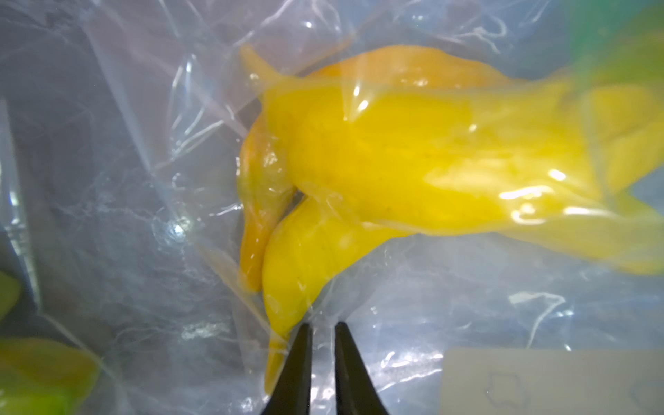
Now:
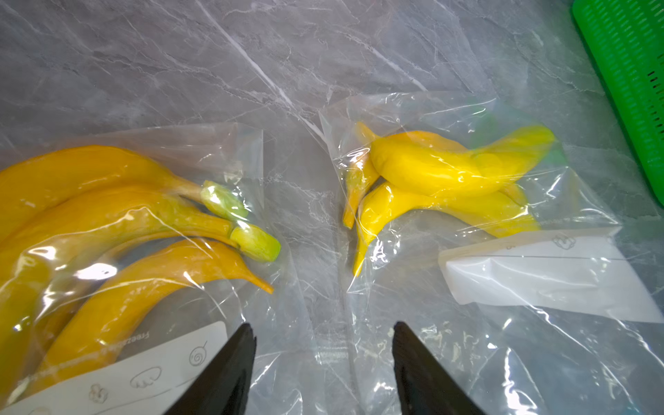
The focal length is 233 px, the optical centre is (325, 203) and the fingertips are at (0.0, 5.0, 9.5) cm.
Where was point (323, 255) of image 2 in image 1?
[221, 352]
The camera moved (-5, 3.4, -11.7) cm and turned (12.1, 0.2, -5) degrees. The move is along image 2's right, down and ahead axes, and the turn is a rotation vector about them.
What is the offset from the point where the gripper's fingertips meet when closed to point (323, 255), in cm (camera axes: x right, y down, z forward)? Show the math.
Match in image 1: (221, 352)
Lens distortion: small
With the camera's turn undone = (221, 352) rotated by (-12.1, -0.2, 5) degrees = (184, 421)
Disparity in y = 421 - 255 = 166 px
Pixels from centre = 421 - 203 = 218 px
Depth = (focal length * move down - pixels from centre * move ahead) / disparity = (233 * 3.4 - 218 * (-11.7)) / 166 = (792.2 - (-2550.6)) / 166 = 3342.8 / 166 = 20.1 cm
Right of the camera ~ -0.2 cm
Down from the camera ~ 4.2 cm
Offset = (right, down, depth) - fingertips = (-0.2, 4.2, 20.1) - (0.0, 5.0, 9.5) = (-0.2, -0.8, 10.6) cm
Between the fingers? no
